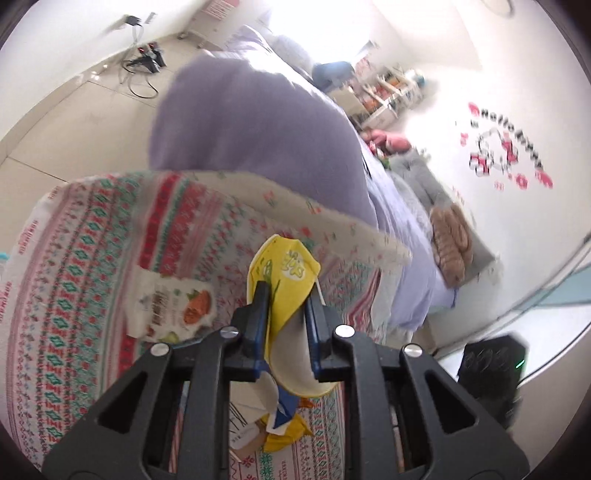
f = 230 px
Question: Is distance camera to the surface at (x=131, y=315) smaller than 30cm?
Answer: Yes.

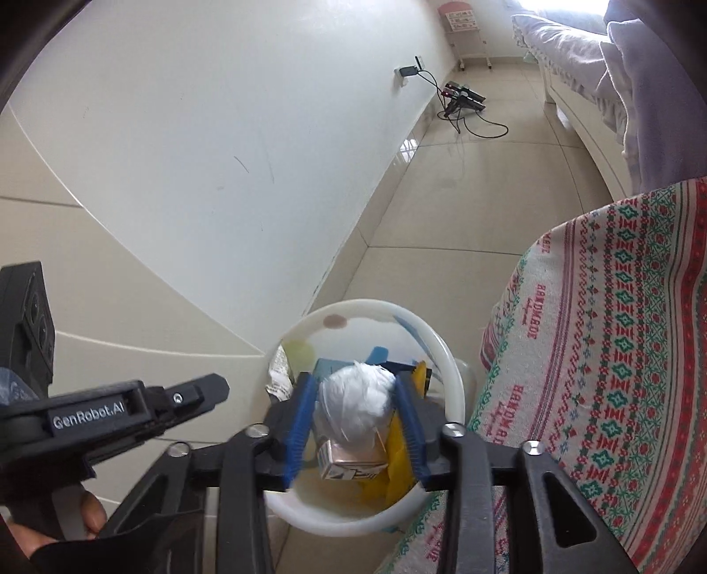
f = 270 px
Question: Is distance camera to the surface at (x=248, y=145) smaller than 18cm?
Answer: No.

